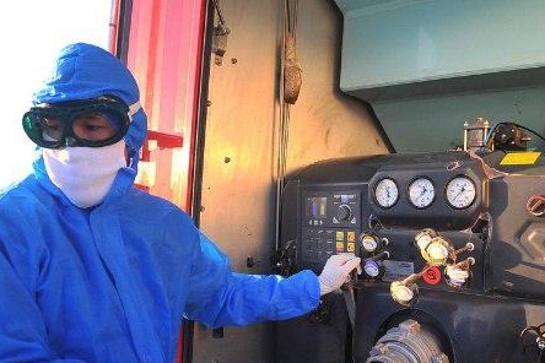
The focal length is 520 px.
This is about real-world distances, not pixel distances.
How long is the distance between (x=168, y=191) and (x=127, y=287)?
71 cm

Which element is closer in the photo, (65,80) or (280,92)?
(65,80)

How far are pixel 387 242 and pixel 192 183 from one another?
66cm

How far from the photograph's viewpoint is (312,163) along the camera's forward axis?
80.1 inches

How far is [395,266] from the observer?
1522mm

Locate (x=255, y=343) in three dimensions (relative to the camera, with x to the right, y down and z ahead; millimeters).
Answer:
(-62, 615, 1927)

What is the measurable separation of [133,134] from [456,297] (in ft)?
3.08

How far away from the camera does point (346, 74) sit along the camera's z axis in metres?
2.24

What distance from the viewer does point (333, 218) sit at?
173cm

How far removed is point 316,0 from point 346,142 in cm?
62

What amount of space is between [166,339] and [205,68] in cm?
95

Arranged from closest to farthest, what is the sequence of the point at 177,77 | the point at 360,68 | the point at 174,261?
1. the point at 174,261
2. the point at 177,77
3. the point at 360,68

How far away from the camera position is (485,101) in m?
2.05

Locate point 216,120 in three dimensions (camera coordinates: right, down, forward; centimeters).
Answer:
(-19, -21, 183)

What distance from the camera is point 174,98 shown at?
71.3 inches

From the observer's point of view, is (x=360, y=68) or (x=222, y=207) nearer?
(x=222, y=207)

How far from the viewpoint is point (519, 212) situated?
129cm

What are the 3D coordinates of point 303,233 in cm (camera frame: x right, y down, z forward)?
(11, 19, 182)

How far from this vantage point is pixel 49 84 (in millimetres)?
1077

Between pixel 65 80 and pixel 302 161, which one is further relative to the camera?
pixel 302 161

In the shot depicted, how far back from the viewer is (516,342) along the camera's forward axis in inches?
49.2

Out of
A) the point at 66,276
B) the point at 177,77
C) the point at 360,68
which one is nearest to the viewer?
the point at 66,276

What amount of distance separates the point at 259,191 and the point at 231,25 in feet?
2.00
